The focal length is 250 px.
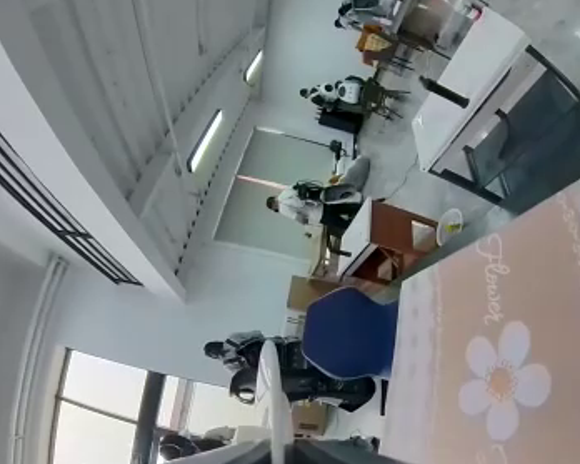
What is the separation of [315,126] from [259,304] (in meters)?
4.512

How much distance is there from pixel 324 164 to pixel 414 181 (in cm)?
311.9

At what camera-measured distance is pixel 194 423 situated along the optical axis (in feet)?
9.736

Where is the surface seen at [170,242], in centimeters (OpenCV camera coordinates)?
(-170.1, 9.0, 348.4)

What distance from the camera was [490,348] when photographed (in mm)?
310

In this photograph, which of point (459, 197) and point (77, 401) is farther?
point (77, 401)

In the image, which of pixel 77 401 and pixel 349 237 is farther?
pixel 77 401

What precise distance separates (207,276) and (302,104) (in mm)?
4324

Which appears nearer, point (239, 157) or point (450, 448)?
point (450, 448)

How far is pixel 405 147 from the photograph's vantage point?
3272 millimetres

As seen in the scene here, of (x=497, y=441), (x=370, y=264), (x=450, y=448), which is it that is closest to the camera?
(x=497, y=441)

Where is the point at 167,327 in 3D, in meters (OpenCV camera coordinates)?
(-1.892, 1.361, 3.409)

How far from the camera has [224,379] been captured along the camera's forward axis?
3154 mm

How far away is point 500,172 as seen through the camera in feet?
3.360

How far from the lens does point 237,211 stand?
4711 mm

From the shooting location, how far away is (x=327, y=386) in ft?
3.950

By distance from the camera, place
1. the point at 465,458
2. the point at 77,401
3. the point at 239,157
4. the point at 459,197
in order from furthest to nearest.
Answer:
the point at 239,157
the point at 77,401
the point at 459,197
the point at 465,458

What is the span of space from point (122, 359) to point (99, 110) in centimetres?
330.5

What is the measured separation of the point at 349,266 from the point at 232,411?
9.996 feet

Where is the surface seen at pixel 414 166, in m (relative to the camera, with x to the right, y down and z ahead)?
(1.418, -0.824, 2.874)

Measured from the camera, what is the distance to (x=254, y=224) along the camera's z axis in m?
4.603

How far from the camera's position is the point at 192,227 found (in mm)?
4308

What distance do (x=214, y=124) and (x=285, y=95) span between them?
286.3 centimetres
